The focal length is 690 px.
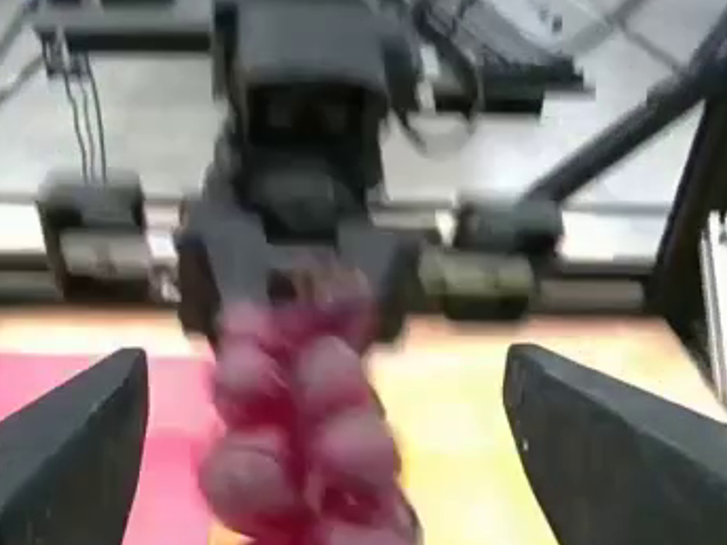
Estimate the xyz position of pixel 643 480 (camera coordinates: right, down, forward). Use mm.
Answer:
(30, 22, 79)

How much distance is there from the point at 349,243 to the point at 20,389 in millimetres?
341

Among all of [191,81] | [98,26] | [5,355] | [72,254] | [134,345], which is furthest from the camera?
[191,81]

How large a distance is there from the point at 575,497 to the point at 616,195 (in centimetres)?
282.5

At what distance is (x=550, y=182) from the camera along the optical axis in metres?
0.571

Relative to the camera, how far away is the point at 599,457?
0.086 meters

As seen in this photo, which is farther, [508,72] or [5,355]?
[508,72]

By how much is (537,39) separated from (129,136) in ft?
7.644

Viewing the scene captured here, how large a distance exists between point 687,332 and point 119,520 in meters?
0.621

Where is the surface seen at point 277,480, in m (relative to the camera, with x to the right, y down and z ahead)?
(-0.018, 0.043, 0.143)

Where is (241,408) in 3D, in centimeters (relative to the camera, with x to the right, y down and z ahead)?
(-2.8, 3.1, 15.4)

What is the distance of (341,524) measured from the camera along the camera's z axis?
145mm

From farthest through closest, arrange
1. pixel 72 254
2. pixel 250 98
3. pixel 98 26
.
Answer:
pixel 98 26 > pixel 72 254 > pixel 250 98

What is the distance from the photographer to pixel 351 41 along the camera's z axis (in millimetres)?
224

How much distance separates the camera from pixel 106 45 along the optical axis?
945mm

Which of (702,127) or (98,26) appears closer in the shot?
(702,127)

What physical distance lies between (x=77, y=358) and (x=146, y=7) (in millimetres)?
679

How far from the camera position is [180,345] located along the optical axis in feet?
1.835

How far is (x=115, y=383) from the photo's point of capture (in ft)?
0.287

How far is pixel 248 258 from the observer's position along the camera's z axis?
21.9 cm

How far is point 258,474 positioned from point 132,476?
5.2cm

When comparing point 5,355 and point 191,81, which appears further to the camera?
point 191,81

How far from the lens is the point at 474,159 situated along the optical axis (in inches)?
115.34
